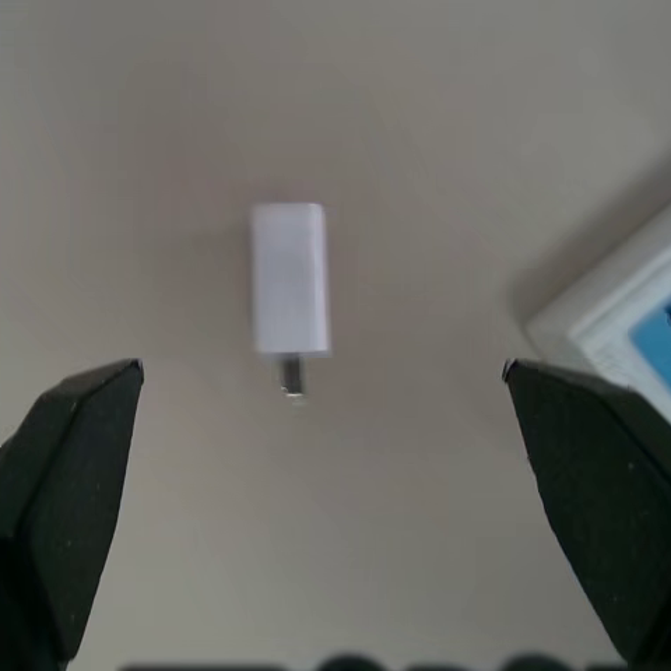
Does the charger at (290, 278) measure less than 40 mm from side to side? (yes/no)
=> yes
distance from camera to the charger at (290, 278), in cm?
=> Roughly 17.8 cm from the viewpoint.
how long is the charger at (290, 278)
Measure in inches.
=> Around 2.7 in, longest side.
